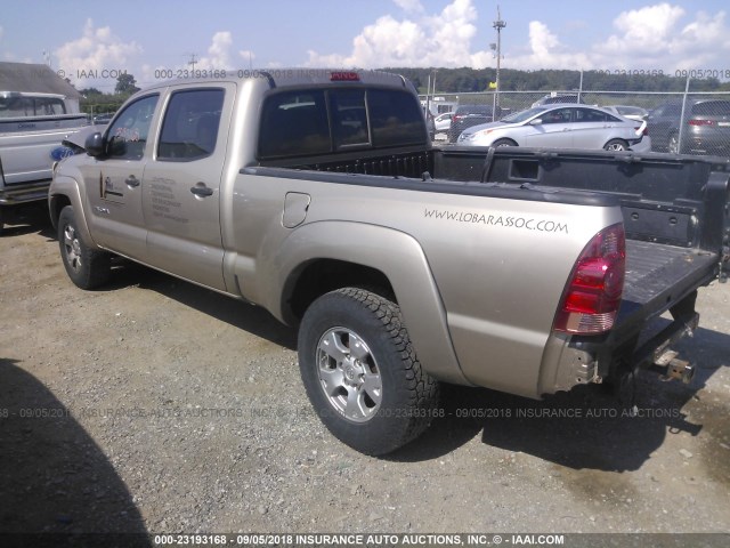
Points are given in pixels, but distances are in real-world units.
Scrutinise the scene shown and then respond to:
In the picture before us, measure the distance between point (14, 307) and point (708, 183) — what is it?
5756mm

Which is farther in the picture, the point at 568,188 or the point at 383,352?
the point at 568,188

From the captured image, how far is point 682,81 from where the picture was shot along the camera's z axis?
61.7 ft

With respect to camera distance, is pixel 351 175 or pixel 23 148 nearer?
pixel 351 175

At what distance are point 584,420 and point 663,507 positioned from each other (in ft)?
2.73

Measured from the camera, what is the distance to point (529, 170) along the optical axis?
4691 mm

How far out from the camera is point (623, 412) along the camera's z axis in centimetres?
378

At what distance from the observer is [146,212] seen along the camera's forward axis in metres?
4.69

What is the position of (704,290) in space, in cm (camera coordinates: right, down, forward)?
(325, 16, 602)

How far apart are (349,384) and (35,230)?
768 centimetres

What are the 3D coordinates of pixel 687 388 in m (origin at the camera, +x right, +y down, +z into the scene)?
(2.08, 0.74, 4.07)

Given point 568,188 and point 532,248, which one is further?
point 568,188

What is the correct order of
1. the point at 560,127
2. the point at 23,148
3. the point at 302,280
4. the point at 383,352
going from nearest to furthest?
the point at 383,352 → the point at 302,280 → the point at 23,148 → the point at 560,127

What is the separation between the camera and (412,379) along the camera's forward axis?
9.82 feet

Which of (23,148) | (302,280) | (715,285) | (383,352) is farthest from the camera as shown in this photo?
(23,148)

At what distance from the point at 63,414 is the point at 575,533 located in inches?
118

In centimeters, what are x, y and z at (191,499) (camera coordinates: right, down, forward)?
(-84, 109, 306)

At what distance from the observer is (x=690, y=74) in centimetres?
1385

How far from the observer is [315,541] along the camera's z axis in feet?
9.14

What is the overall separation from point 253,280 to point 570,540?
7.27ft

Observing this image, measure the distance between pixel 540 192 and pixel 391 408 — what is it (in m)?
1.25

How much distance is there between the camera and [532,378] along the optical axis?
264cm

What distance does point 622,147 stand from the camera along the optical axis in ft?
49.0
